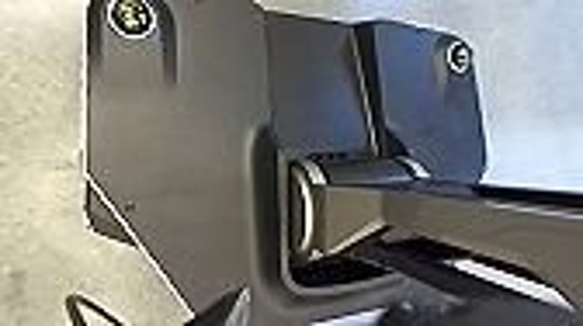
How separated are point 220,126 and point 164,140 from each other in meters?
0.070

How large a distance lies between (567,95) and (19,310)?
1726 mm

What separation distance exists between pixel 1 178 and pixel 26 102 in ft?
0.492

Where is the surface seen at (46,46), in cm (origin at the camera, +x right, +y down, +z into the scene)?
(-47.0, -22.4, 60.4)

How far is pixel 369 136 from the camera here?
528 mm

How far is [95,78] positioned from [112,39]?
0.051 meters

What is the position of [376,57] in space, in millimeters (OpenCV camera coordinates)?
(142, -177, 524)

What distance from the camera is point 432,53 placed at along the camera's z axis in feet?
1.855

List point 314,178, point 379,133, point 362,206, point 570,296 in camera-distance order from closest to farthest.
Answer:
point 570,296
point 362,206
point 314,178
point 379,133

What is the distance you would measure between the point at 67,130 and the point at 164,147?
37.4cm

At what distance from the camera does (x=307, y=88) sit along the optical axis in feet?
1.651

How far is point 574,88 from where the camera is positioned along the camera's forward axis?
1.178 metres

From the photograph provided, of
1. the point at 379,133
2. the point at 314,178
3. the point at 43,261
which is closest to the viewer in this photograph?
the point at 314,178

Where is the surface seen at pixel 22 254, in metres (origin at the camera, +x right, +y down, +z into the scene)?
(-0.514, 0.176, 0.601)

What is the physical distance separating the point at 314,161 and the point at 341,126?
0.505ft

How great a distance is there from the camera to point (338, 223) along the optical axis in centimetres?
32.3

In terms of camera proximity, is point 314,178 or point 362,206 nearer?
point 362,206

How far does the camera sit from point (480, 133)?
59.0 centimetres

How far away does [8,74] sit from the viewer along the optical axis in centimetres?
58.6

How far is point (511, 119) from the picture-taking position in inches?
41.86

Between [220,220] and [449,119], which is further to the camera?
[449,119]

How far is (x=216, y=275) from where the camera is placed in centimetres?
38.5

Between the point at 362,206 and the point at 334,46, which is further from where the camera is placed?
the point at 334,46
